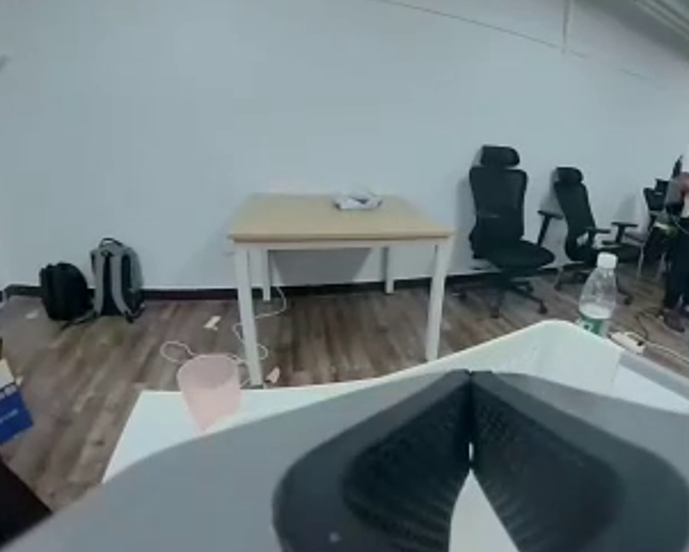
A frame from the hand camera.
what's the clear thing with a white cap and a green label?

it's a plastic bottle.

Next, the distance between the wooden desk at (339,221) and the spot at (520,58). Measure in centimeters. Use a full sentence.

The vector from the wooden desk at (339,221) to the spot at (520,58) has a length of 206 centimetres.

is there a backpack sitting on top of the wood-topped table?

no, there's no backpack on that table.

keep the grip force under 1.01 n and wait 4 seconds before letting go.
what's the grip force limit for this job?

the grip force limit is 1.01 n.

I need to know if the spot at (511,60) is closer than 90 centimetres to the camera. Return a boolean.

false

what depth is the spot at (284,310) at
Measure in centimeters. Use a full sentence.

The distance from the camera to the spot at (284,310) is 247 centimetres.

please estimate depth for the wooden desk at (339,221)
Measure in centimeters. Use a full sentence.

Along the camera's viewing axis, the wooden desk at (339,221) is 173 centimetres out.

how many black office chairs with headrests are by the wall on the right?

there are two of them.

